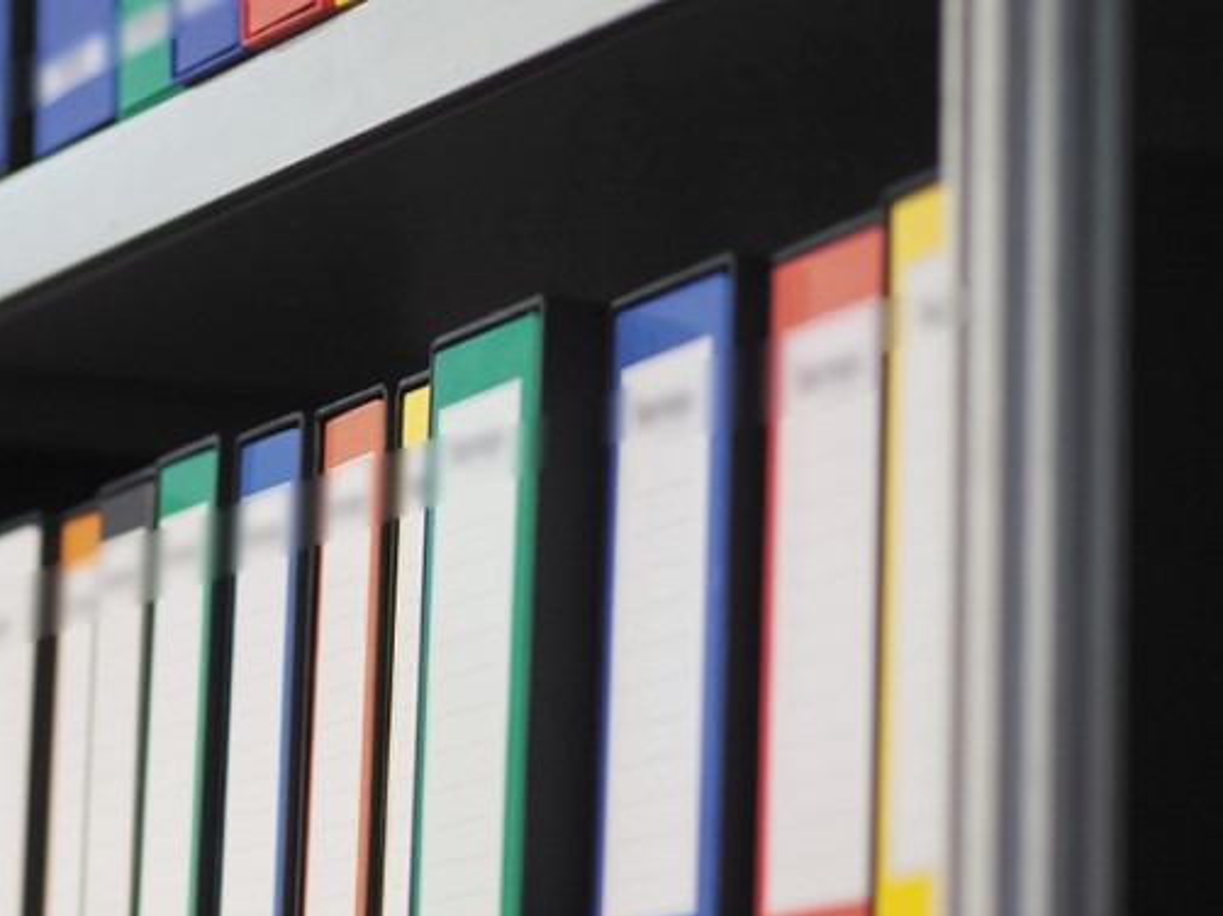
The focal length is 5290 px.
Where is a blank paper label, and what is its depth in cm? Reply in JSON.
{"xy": [822, 612], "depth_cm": 157.7}
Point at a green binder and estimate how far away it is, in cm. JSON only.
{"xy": [500, 814], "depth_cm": 169.8}
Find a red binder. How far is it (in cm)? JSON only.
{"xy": [819, 766], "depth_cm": 156.9}
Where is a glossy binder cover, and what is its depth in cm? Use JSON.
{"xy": [914, 732], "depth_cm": 152.7}
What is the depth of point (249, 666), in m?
1.875
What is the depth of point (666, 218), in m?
1.896
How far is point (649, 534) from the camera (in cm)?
166.5
